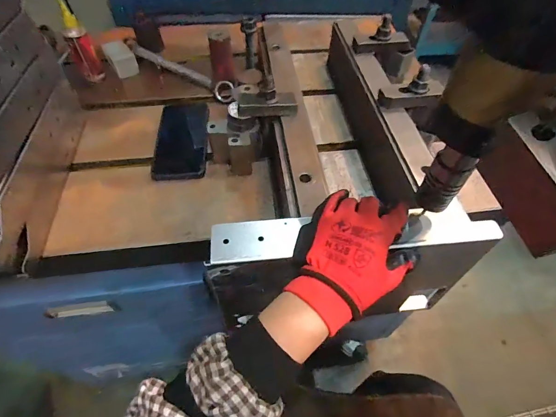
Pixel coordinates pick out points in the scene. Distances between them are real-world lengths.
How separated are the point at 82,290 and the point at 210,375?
370mm

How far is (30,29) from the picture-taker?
16.61 inches

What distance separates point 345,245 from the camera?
28.3cm

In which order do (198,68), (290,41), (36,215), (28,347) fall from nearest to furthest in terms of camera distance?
(36,215) < (198,68) < (290,41) < (28,347)

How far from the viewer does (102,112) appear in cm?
56.2

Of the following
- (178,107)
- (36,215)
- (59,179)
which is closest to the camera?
(36,215)

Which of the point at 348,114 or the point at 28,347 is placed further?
the point at 28,347

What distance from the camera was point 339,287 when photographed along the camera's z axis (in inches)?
10.50

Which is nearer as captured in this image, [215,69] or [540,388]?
[215,69]

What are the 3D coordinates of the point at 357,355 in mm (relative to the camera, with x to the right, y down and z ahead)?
(246, 453, 1003)

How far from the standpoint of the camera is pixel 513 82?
0.199 meters

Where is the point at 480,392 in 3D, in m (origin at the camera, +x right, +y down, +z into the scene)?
(0.646, 0.586, 1.037)

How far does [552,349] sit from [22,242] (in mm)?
1364

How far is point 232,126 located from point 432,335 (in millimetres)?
1018

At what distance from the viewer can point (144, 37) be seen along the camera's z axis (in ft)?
2.191

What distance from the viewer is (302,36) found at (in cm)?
73.6

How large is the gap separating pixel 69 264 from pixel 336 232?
16.89 inches

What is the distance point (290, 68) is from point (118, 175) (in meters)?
0.315

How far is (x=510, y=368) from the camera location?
3.366ft

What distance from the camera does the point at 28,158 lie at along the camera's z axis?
39.8 centimetres

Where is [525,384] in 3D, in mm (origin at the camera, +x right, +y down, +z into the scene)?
(767, 546, 1005)

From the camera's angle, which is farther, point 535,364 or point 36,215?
point 535,364

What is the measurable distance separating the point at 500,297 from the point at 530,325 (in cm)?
11.0
